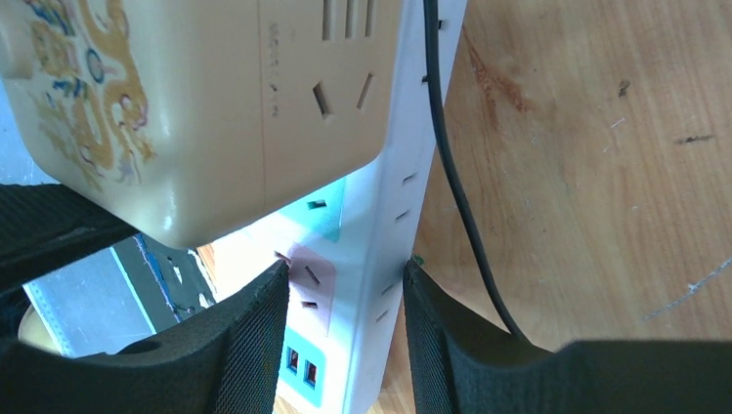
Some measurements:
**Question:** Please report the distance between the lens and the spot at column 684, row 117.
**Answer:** 0.09 m.

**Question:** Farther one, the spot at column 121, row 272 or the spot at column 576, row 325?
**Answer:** The spot at column 121, row 272.

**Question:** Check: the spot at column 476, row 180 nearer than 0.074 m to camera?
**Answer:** No.

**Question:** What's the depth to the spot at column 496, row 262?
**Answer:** 0.13 m.

